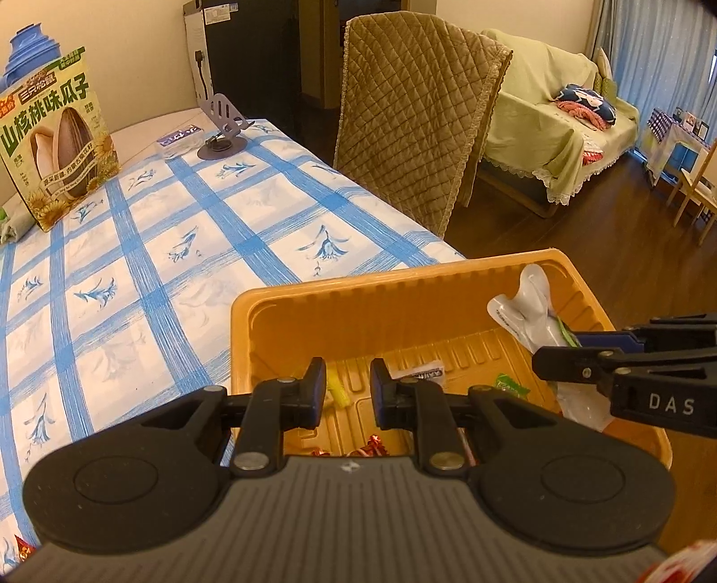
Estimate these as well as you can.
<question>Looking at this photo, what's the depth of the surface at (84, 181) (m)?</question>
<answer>0.416 meters.</answer>
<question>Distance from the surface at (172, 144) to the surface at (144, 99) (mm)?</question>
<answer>718 millimeters.</answer>
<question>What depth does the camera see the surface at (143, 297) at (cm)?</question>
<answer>29.7 centimeters.</answer>
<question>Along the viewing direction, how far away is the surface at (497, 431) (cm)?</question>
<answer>6.7 centimeters.</answer>
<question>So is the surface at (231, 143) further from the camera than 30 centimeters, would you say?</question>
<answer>Yes.</answer>
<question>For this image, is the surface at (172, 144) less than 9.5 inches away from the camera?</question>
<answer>No.</answer>
